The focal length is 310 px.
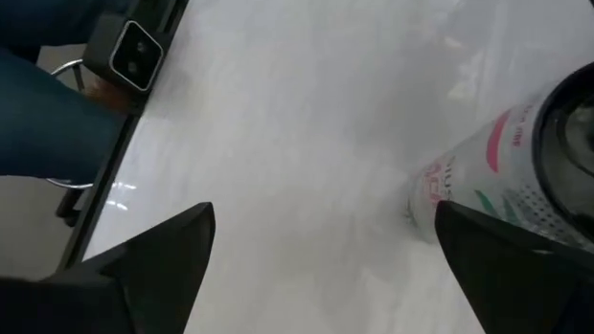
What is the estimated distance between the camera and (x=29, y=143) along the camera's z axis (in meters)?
0.462

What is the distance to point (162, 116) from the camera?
267 millimetres

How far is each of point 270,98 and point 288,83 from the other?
19 millimetres

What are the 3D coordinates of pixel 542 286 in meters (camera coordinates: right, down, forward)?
(0.053, 0.026, 0.067)

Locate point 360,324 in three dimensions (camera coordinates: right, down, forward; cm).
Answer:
(4.4, 11.0, 21.5)

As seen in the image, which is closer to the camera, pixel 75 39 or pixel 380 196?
pixel 380 196

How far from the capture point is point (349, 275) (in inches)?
8.77

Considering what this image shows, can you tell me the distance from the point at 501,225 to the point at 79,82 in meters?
1.309

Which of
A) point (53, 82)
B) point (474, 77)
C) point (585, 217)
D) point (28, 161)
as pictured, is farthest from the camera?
point (53, 82)

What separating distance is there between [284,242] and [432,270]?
107mm

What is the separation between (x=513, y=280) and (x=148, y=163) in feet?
0.840

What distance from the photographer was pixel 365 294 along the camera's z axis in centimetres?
21.9

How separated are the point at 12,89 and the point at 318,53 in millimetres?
492

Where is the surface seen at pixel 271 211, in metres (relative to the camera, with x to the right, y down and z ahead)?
(-0.020, 0.034, 0.239)

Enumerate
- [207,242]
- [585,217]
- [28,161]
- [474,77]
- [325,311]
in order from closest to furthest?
[585,217] → [207,242] → [325,311] → [474,77] → [28,161]

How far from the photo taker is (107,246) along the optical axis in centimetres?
24.6

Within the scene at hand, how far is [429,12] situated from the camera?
0.261 m

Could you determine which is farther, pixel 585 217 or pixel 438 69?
pixel 438 69

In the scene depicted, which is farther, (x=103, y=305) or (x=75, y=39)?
(x=75, y=39)

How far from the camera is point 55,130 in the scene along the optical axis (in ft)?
1.602

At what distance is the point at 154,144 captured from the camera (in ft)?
0.859

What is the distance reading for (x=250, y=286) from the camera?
228 millimetres

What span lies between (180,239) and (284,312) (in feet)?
0.546
